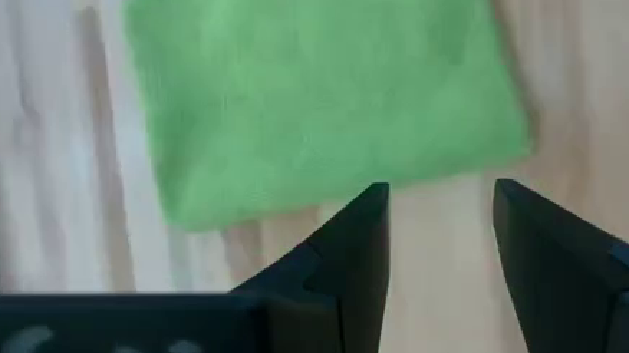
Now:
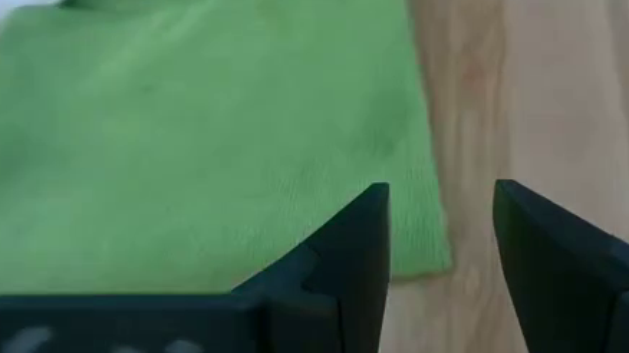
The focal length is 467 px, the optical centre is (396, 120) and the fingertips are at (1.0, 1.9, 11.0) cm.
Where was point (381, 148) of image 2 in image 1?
[450, 55]
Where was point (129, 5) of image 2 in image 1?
out of view
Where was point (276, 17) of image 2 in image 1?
out of view
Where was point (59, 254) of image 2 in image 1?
[248, 183]
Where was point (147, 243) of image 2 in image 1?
[299, 165]
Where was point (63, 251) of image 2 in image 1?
[250, 180]
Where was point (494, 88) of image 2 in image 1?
out of view
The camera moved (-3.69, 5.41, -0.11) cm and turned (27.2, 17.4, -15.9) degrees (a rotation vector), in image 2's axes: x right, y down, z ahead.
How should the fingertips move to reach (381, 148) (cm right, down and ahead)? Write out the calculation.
In image 1: (450, 55)
Lens distortion: small
Corrected for the turn = (450, 55) rotated by (-27.2, -17.4, 15.9) degrees = (289, 280)
Shift in y = 280 − 148 = 132 px
Pixels from centre = 280 − 120 = 160 px
Depth = (focal length × move down − pixels from centre × move ahead) / shift = (467 × 5.41 − 160 × (-0.11)) / 132 = (2526.47 − (-17.6)) / 132 = 2544.07 / 132 = 19.3 cm
Right of the camera = (x − centre x) × depth / focal length = (381 − 396) × 19.3 / 467 = -0.6 cm
Down from the camera = (y − centre y) × depth / focal length = (148 − 120) × 19.3 / 467 = 1.2 cm
Offset = (right, down, depth) − fingertips = (-0.6, 1.2, 19.3) − (1.0, 1.9, 11.0) = (-1.6, -0.7, 8.3) cm
Between the fingers? no
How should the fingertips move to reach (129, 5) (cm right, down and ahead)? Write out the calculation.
In image 1: out of view, so can't triangulate
Estimated depth ≈ 26.2 cm
Right of the camera ≈ -15.1 cm
Down from the camera ≈ -6.6 cm
Offset = (right, down, depth) − fingertips = (-15.1, -6.6, 26.2) − (1.0, 1.9, 11.0) = (-16.1, -8.5, 15.2) cm
Between the fingers? no
